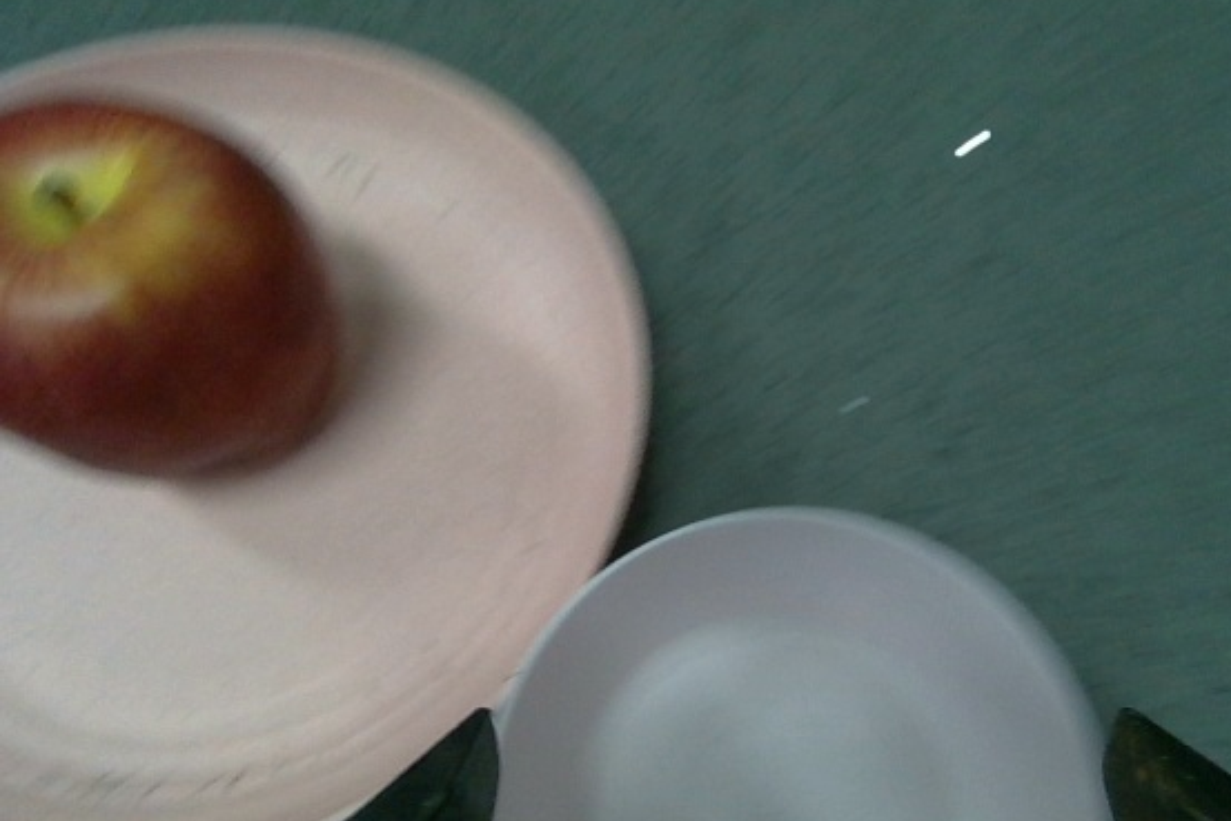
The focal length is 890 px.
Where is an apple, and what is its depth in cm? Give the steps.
Pixel: (170, 321)
Opposite edges: (171, 112), (171, 475)
Size in the image = 475 − 112 = 363 px
Real size ≈ 7.9 cm
Distance from the camera = focal length × real size / size in the image = 890 × 7.9 / 363 = 19.4 cm
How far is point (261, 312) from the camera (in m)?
0.19
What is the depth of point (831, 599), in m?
0.20
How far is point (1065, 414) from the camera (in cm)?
25.4
